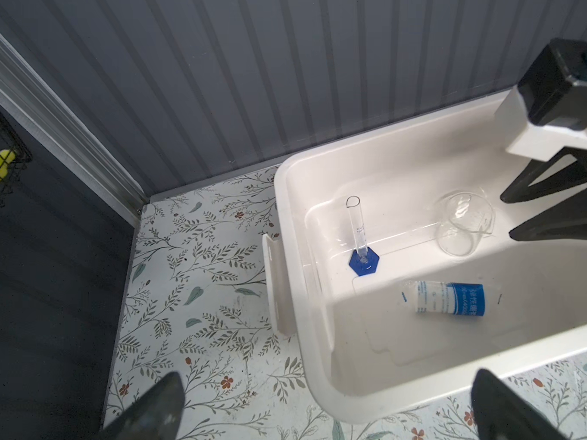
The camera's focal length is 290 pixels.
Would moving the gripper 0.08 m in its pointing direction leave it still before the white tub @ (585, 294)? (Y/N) Y
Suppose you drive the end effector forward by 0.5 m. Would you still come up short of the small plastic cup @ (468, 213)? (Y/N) N
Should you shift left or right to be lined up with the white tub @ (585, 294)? Right
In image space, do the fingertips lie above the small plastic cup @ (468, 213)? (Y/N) N
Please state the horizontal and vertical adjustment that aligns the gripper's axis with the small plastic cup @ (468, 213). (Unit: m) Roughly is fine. Right by 0.22 m, down by 0.10 m
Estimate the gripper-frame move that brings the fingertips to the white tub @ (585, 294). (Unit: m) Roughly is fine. Right by 0.29 m, down by 0.12 m, forward by 0.19 m
